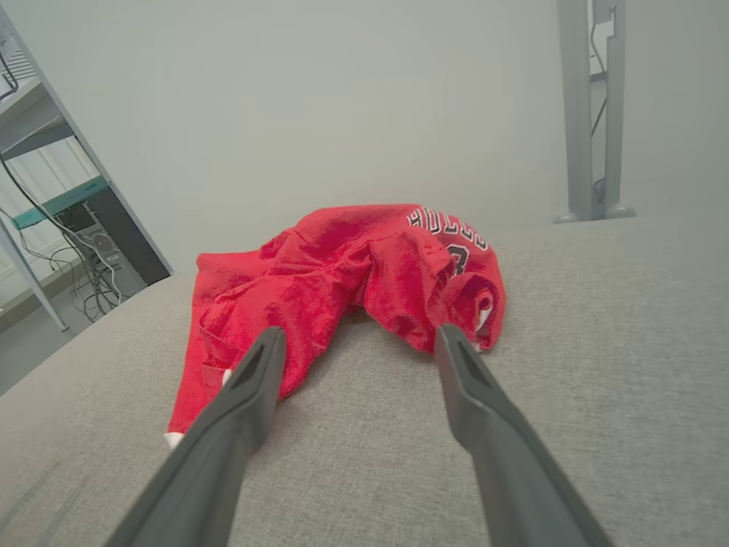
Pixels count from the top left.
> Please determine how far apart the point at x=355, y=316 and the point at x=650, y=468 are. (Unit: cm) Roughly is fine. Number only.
21
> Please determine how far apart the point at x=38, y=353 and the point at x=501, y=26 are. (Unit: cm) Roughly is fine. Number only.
164
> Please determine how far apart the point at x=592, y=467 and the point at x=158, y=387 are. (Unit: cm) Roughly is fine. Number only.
33
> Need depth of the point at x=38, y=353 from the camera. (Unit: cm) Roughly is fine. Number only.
125
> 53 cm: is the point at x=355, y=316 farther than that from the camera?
No.
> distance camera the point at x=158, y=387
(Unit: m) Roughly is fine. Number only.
0.32
